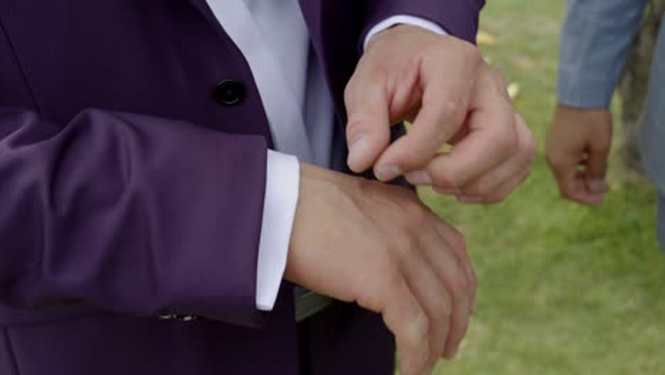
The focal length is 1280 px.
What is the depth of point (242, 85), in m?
0.802
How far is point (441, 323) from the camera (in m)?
0.770
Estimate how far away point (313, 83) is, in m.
0.901
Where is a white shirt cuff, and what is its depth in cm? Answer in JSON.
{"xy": [276, 226], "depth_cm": 73.0}
